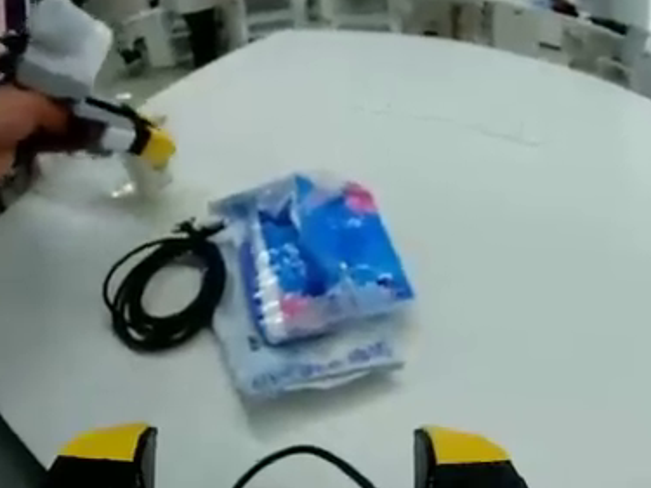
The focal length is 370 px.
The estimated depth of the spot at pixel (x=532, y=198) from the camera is 36 centimetres.
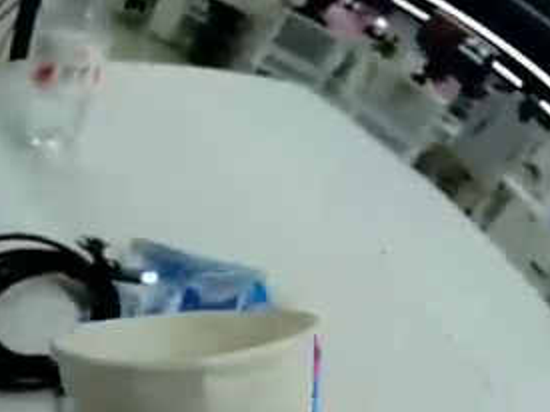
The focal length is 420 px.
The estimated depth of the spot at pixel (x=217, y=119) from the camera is 63 centimetres.
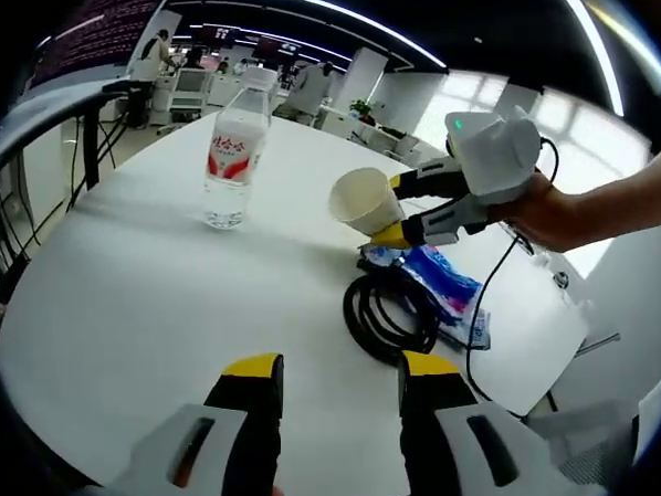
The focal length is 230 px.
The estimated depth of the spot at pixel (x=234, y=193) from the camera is 22 centimetres.
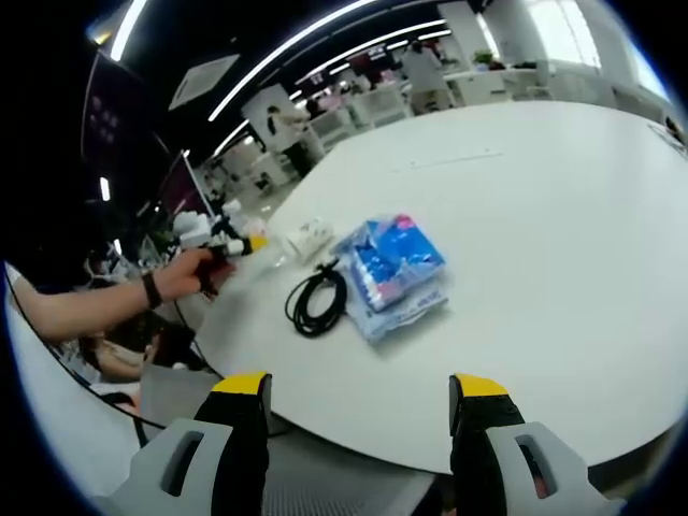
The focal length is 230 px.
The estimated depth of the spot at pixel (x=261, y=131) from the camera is 363 centimetres.
